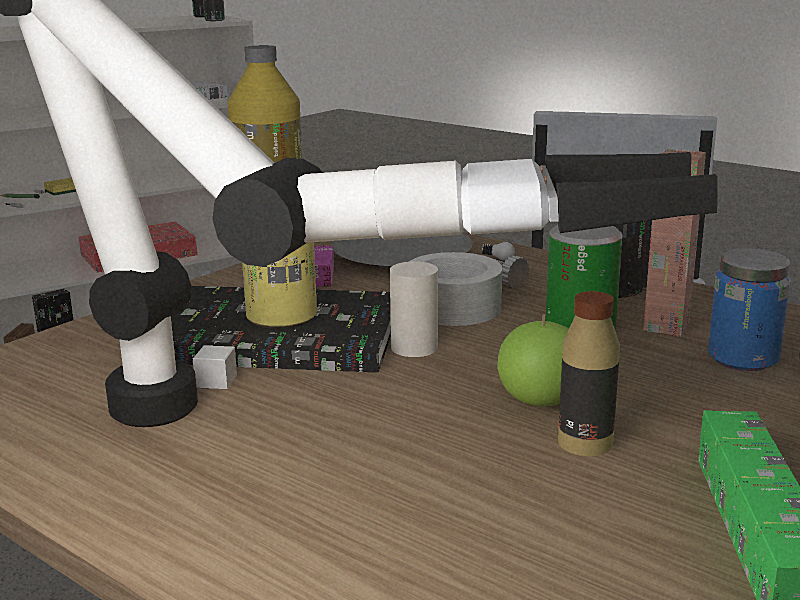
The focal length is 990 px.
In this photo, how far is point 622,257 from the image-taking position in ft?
3.678

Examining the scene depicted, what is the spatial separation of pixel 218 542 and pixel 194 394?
212 mm

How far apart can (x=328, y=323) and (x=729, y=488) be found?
1.507 feet

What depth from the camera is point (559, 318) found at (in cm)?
102.8

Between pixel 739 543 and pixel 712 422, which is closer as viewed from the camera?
pixel 739 543

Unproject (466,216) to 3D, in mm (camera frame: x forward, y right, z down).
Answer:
(621, 42, -52)

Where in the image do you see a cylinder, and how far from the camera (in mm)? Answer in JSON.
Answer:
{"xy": [414, 308], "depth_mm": 978}

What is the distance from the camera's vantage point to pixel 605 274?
1.002 meters

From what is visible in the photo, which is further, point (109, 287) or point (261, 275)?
point (261, 275)

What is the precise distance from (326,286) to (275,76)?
1.039ft

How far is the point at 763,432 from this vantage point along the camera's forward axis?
74.8 centimetres

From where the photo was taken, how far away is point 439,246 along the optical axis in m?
1.318

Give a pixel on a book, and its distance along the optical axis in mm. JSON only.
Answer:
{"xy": [309, 345], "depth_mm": 975}

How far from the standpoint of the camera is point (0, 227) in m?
2.670

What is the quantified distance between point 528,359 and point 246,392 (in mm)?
266

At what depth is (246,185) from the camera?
25.21 inches

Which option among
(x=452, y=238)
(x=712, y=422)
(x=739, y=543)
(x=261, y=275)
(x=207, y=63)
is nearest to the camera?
(x=739, y=543)

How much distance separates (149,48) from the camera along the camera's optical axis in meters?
0.727

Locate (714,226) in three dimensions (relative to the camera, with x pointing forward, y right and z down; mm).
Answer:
(4395, 1390, -325)
